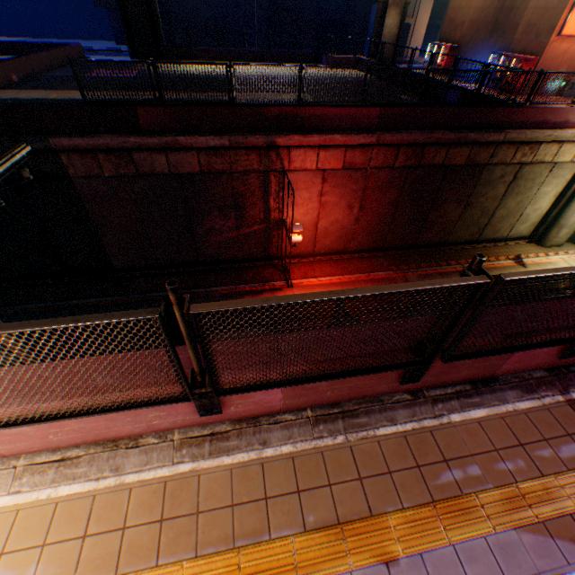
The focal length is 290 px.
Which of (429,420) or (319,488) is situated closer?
(319,488)

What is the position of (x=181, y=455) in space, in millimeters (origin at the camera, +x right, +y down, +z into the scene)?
(-1185, 1892, 3229)

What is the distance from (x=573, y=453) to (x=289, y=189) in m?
10.7

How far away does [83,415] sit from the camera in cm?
245

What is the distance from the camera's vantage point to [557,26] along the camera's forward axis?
17438 millimetres

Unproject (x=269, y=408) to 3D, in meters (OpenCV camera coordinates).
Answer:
(-0.22, 1.46, 3.48)

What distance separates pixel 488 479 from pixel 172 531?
3372mm

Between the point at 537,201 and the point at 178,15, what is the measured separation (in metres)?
39.3

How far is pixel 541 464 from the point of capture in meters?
3.33

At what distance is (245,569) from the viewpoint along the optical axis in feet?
8.54

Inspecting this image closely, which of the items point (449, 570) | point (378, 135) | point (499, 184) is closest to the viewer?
point (449, 570)

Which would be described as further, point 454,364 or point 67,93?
point 67,93

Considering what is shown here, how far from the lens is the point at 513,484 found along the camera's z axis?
317 cm

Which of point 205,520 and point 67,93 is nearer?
point 205,520

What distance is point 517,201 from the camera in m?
15.7

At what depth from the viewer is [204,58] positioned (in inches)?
1034

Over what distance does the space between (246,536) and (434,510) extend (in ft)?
6.31

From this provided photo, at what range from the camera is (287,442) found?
3383 millimetres

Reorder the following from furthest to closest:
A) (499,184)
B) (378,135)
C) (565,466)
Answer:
(499,184) → (378,135) → (565,466)

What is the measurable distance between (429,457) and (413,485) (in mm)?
383

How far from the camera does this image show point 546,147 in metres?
13.7

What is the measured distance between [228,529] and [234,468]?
52cm

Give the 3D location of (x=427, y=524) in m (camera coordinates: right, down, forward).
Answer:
(1.40, 2.38, 2.89)
